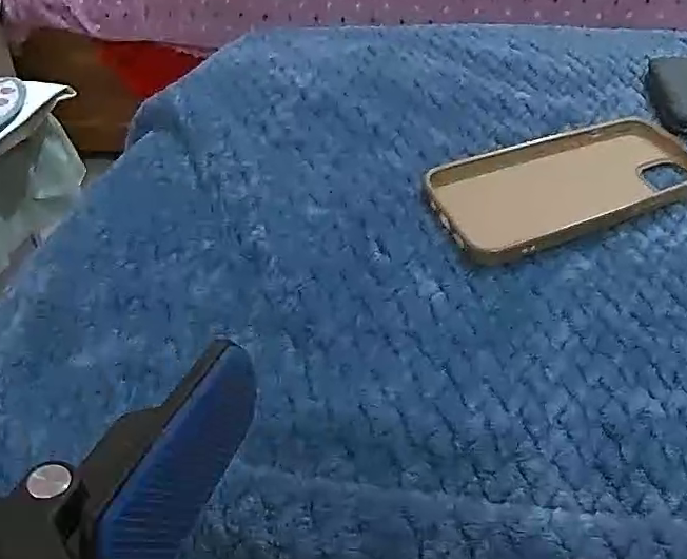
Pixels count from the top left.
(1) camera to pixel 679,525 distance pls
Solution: 171 mm
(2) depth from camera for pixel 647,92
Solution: 379 mm
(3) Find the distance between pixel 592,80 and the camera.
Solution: 397 mm
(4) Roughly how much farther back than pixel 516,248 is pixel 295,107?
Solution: 129 mm
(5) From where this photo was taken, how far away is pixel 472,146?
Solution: 361 mm
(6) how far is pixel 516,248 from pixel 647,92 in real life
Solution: 187 mm
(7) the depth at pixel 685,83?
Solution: 358 mm
